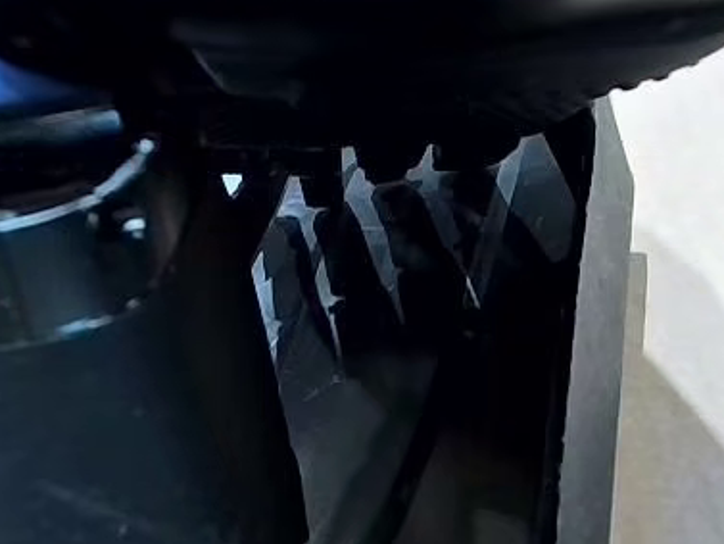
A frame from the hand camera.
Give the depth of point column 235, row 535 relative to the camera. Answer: 2.6 in.
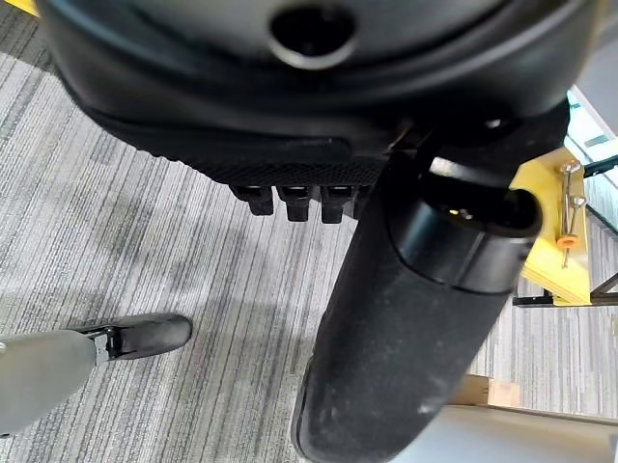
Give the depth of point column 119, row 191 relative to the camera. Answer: 21.4 in.
